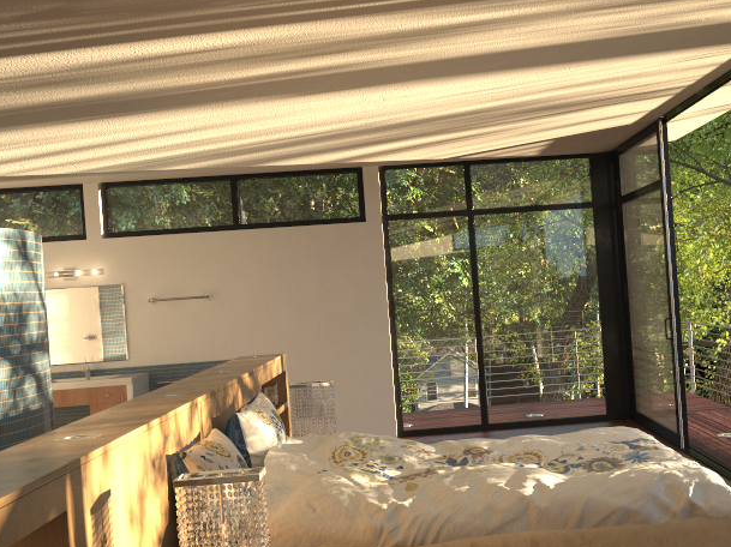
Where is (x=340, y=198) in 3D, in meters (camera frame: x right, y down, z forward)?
(-0.22, -0.68, 9.73)

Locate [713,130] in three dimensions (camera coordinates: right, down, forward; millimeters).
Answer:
(5663, -2349, 16791)

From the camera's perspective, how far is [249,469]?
3.17 meters

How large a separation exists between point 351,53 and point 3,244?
1953 millimetres

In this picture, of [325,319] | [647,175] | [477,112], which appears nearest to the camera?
[477,112]

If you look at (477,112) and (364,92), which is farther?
(477,112)

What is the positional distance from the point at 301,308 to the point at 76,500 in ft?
22.4

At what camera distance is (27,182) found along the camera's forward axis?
7.07 meters

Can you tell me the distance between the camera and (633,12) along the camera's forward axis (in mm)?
3849

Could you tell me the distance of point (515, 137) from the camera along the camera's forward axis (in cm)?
699

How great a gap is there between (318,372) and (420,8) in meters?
6.68

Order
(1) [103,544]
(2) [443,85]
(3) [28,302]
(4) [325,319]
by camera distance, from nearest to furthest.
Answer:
(1) [103,544], (2) [443,85], (3) [28,302], (4) [325,319]

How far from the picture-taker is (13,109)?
345cm

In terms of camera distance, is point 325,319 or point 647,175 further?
point 325,319

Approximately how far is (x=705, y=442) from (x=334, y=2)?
19.7 ft

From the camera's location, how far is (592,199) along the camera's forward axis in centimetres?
967

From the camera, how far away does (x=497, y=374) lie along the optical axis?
9.67 meters

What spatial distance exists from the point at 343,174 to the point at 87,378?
287 cm

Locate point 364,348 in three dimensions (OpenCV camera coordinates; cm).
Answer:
(0, 68, 962)

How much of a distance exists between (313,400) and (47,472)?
348 centimetres

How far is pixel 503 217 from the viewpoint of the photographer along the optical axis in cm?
968

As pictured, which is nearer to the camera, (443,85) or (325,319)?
(443,85)

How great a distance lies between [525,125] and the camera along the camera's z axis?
6.47m
